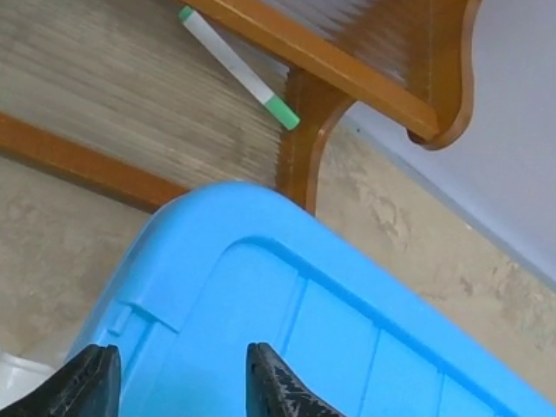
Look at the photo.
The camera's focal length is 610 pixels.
range to pixel (x=513, y=32): 19.2 inches
range to pixel (x=511, y=319): 26.5 inches
range to pixel (x=413, y=25): 16.7 inches
range to pixel (x=364, y=398): 9.2 inches
